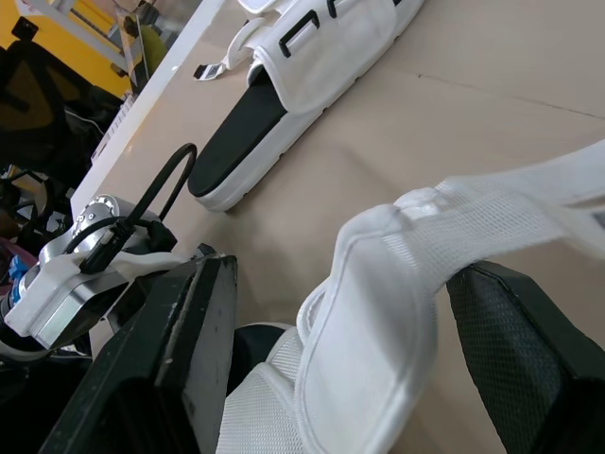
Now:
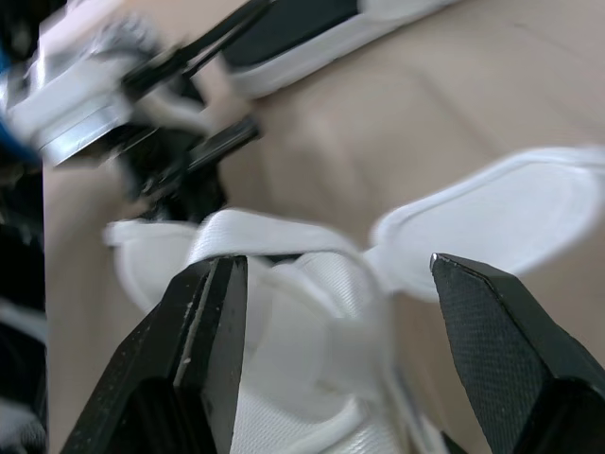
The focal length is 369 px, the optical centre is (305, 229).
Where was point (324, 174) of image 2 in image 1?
[288, 268]
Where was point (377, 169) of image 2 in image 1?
[329, 252]
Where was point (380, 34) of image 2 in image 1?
[310, 122]
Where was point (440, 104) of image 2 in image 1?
[371, 172]
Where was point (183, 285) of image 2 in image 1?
on the gripper
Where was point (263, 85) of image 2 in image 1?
[226, 199]
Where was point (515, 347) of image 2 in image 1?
on the gripper
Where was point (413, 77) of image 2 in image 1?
[345, 152]
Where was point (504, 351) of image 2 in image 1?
on the gripper
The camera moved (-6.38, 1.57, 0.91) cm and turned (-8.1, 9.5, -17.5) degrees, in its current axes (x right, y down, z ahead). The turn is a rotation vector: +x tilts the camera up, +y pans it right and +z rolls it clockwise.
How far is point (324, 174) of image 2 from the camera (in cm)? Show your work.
Same point in image 1: (288, 268)
Lens distortion: small
Without the rotation = (288, 268) rotated by (8.1, -9.5, 17.5) degrees = (223, 200)
Disparity in x = 223 - 324 = -101 px
Pixels from centre = 223 - 305 = -82 px
Depth = (focal length * move right - pixels from centre * move ahead) / disparity = (369 * (-6.38) - (-82) * 0.91) / (-101) = (-2354.22 - (-74.62)) / (-101) = -2279.6 / (-101) = 22.6 cm
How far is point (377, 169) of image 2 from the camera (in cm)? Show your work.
Same point in image 1: (329, 252)
Lens distortion: small
Without the rotation = (329, 252) rotated by (8.1, -9.5, 17.5) degrees = (268, 197)
Disparity in x = 268 - 377 = -109 px
Pixels from centre = 268 - 305 = -37 px
Depth = (focal length * move right - pixels from centre * move ahead) / disparity = (369 * (-6.38) - (-37) * 0.91) / (-109) = (-2354.22 - (-33.67)) / (-109) = -2320.55 / (-109) = 21.3 cm
